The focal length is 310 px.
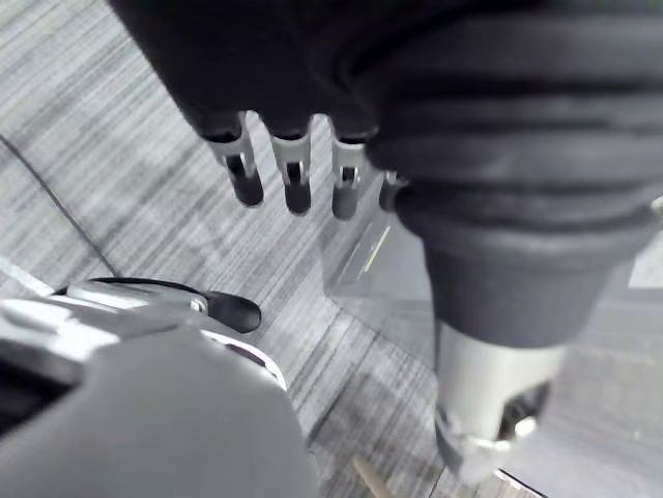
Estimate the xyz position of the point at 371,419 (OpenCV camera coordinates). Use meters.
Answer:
(0.065, 0.337, 0.660)

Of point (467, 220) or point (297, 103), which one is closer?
point (467, 220)

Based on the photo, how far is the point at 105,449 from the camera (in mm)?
102

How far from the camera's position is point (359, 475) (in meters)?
0.64

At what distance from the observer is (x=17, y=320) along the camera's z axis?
0.15 m

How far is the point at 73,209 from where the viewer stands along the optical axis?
517 mm

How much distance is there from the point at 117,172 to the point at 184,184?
0.11m

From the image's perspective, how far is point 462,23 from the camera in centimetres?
4.0

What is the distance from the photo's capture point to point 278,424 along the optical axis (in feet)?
0.64

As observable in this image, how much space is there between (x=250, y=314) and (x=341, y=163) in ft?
1.49

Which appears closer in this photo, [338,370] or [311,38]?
[311,38]

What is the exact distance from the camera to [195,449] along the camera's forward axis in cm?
12.8

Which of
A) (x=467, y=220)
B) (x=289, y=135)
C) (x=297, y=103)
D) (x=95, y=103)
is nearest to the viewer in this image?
(x=467, y=220)

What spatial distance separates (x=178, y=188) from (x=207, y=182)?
2.02 inches

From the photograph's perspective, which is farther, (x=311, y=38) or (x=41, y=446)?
(x=41, y=446)

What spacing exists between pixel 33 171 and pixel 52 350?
56.4 cm

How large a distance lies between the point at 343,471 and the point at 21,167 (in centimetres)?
78.9

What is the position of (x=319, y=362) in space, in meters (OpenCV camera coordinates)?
(-0.043, 0.208, 0.632)

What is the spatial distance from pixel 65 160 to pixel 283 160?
1.890 ft

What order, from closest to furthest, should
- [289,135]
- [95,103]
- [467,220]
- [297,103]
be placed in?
[467,220], [297,103], [289,135], [95,103]

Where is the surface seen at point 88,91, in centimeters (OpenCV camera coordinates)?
(-43.7, -29.0, 53.8)

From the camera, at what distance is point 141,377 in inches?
5.30

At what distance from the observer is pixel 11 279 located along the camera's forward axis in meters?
0.48
